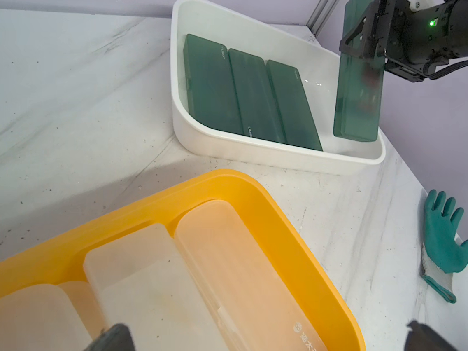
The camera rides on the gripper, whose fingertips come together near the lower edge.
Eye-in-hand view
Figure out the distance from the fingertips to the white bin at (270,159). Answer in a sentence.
It's 31.3 cm.
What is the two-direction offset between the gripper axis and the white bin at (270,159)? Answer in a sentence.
Go 0.6 cm to the left and 6.3 cm down.
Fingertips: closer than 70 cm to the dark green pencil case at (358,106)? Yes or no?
yes
